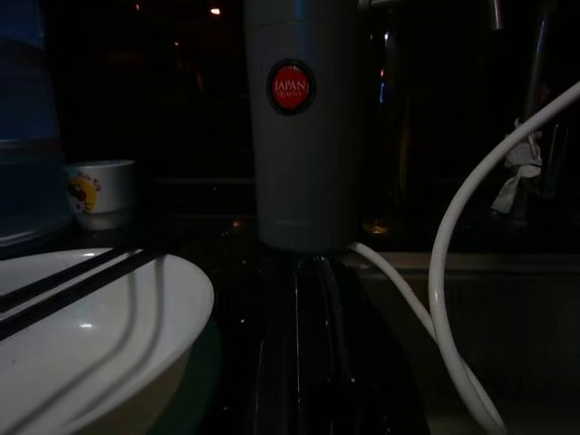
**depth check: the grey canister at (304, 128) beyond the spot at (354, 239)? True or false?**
False

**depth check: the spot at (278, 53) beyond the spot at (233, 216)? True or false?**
False

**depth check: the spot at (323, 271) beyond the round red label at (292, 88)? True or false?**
False

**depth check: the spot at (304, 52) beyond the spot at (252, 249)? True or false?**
False

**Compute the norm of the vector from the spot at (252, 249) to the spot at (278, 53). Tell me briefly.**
Straight line: 19.1 centimeters.

